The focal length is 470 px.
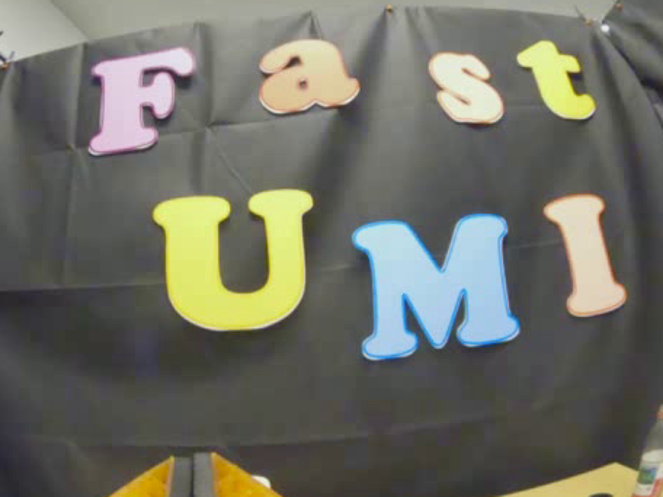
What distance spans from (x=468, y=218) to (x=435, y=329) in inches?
10.94

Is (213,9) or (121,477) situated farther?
(213,9)

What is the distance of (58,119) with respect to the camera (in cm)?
109.9

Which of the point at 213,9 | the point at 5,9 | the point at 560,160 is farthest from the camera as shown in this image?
the point at 213,9

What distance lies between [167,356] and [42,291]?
1.182 feet

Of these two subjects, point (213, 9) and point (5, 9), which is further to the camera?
point (213, 9)

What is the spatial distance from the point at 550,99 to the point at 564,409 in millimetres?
825

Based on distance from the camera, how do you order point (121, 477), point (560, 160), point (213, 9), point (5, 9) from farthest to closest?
1. point (213, 9)
2. point (5, 9)
3. point (560, 160)
4. point (121, 477)

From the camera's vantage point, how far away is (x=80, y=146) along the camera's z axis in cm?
107.1

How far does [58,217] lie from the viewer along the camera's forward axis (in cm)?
99.7

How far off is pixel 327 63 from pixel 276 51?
14.3 cm

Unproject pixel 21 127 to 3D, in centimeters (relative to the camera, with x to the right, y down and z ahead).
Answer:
(-88.2, -42.6, 109.8)

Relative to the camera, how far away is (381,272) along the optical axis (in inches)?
38.75

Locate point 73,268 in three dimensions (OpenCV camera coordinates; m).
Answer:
(-0.590, 0.051, 0.950)

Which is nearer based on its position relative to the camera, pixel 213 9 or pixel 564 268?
pixel 564 268

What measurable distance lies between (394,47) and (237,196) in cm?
64.5

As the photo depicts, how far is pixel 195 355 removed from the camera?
0.914 m

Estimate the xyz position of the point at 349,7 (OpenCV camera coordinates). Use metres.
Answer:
(0.108, -0.790, 1.209)

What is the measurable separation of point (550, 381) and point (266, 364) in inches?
24.14

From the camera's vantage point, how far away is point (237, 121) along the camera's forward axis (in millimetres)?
1091

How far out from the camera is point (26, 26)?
187.8cm

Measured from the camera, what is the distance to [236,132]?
1.081 metres

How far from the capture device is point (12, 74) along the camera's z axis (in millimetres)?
1169
